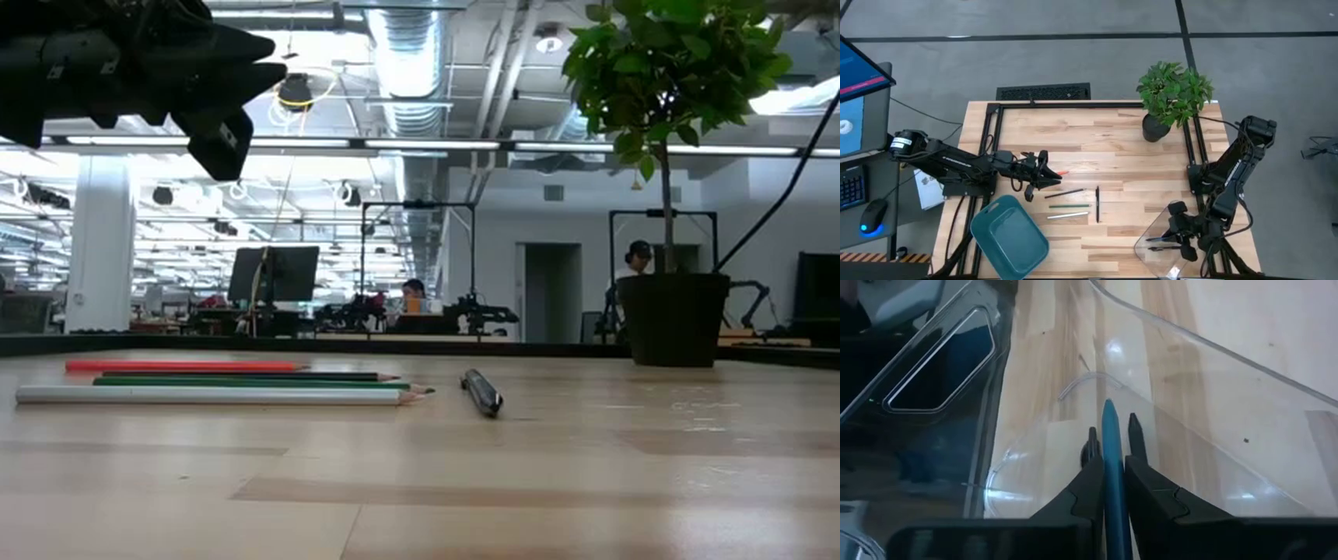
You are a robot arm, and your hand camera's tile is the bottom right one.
In the wrist camera, up or down from the end effector centerline, how far is the bluish pen at 1111,451?

Up 0.8cm

How far into the scene is the bluish pen at 1111,451, counting from the camera?
[A] 6.0cm
[B] 10.3cm

B

